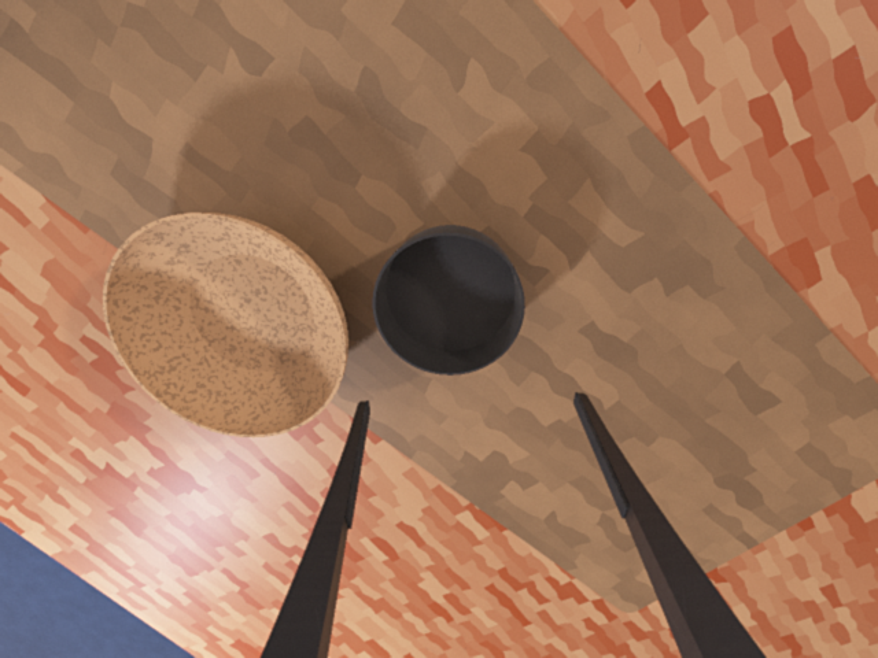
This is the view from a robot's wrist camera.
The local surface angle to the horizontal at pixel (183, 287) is 27 degrees.
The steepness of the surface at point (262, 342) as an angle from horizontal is 0 degrees.
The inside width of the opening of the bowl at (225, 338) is 4.6 inches.
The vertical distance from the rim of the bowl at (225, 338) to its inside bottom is 1.1 inches.
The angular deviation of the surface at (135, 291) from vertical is 34 degrees.
